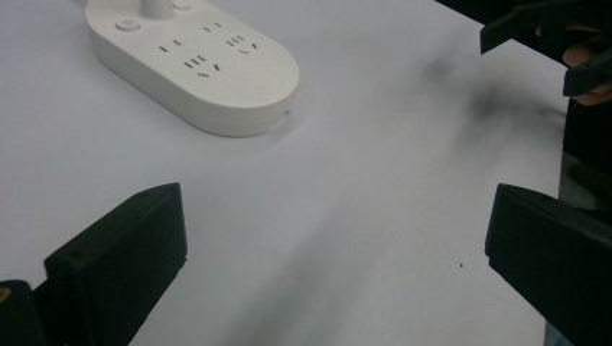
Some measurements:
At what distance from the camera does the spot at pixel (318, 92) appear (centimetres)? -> approximately 28.6 centimetres
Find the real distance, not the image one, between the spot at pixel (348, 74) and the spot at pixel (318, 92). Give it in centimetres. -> approximately 5.2 centimetres
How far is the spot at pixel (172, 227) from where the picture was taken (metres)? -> approximately 0.079 metres
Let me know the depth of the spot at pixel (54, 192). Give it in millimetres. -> approximately 175 millimetres
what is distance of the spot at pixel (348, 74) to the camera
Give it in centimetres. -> approximately 31.7 centimetres
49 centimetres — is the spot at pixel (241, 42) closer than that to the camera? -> yes
